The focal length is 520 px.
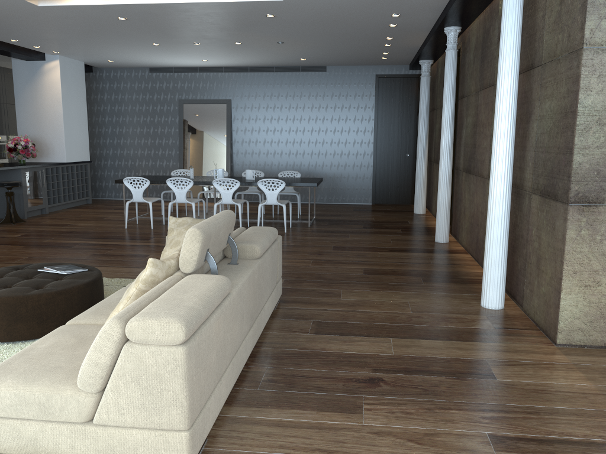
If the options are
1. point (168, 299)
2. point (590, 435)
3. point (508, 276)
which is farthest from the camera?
point (508, 276)

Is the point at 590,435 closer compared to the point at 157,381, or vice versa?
the point at 157,381

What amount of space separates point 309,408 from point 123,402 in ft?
3.36

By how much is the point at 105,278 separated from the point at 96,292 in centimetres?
134

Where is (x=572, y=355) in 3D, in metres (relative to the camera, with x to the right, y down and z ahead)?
(1.80, 0.86, 3.51)

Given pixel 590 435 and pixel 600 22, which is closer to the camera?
pixel 590 435

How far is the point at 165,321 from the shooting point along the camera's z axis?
212 cm

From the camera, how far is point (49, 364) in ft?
7.89

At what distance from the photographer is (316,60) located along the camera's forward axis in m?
10.5

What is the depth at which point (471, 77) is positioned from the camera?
6751 mm

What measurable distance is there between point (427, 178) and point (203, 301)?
30.4ft

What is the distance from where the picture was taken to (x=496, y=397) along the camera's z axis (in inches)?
115

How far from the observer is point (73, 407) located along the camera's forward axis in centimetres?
221

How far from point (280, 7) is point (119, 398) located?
5.41m

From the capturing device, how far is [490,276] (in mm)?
4445

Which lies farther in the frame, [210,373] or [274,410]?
[274,410]

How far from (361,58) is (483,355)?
800cm

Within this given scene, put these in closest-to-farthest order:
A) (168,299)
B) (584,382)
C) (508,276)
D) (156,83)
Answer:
(168,299) < (584,382) < (508,276) < (156,83)

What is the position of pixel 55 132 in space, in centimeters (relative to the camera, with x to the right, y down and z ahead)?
(-488, -186, 1037)

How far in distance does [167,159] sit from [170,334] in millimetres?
10485

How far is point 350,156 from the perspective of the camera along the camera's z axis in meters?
11.6

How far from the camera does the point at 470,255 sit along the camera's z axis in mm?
6557

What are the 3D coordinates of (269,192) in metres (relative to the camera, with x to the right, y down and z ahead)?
(-0.51, -0.53, 8.02)
